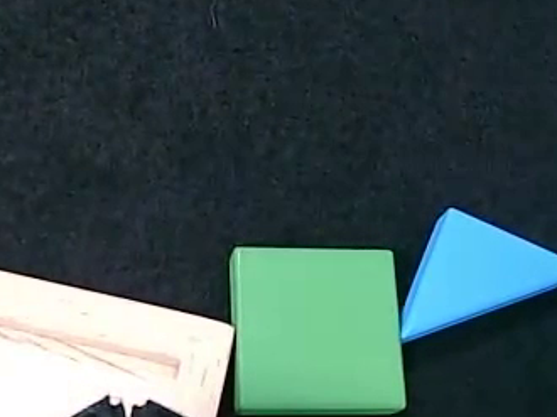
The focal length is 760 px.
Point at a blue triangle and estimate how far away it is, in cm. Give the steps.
Pixel: (483, 276)
Endpoints: (461, 211), (496, 310)
Size in pixels = sqrt((496 - 461)^2 + (310 - 211)^2) = 105 px
Physical size: about 2.4 cm
Depth = focal length * physical size / size in pixels = 760 * 2.4 / 105 = 17.4 cm
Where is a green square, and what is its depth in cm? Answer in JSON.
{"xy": [318, 330], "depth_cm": 16.3}
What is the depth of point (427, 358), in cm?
17.2
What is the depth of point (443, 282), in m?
0.169
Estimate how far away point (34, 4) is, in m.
0.188
